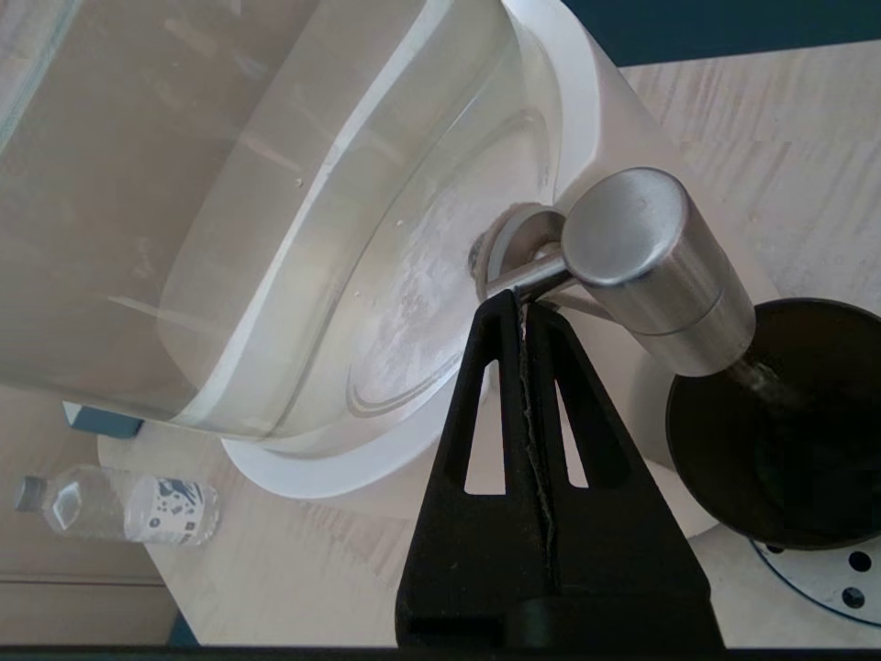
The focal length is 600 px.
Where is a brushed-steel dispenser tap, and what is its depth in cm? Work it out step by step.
Location: (653, 266)
Endpoints: (615, 322), (674, 178)
Size in the image = sqrt((674 - 615)**2 + (322 - 178)**2) = 156 px
Real size ~ 2.7 cm
Distance = focal length * real size / size in the image = 600 * 2.7 / 156 = 10.4 cm
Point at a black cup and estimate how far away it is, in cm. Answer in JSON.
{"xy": [808, 423], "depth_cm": 18.1}
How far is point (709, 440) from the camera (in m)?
0.192
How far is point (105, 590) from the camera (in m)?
1.123
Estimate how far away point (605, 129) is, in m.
0.169
